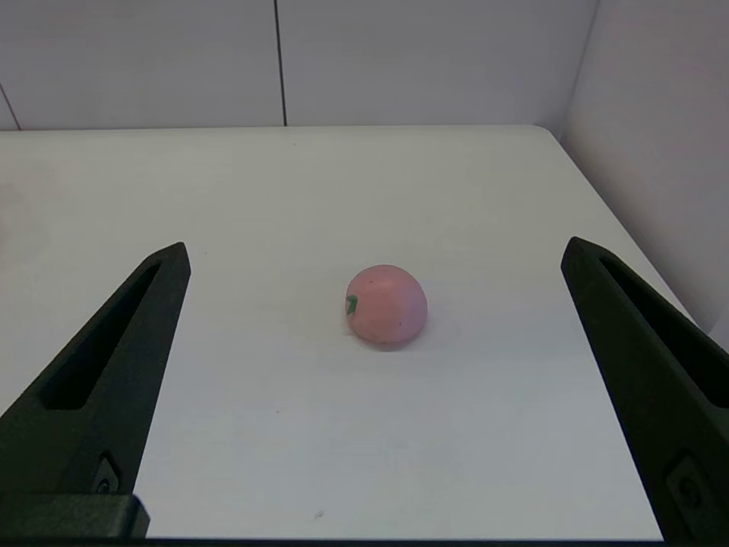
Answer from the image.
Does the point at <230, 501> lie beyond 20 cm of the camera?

Yes

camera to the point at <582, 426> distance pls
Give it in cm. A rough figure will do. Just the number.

38

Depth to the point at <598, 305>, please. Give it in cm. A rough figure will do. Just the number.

11

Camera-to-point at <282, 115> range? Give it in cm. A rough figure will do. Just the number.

71

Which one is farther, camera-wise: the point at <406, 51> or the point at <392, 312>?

point at <406, 51>

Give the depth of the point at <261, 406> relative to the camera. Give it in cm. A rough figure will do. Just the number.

36

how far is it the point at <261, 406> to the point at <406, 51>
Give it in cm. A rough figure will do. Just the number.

52

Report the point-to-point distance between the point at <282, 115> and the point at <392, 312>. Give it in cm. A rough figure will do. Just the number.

43

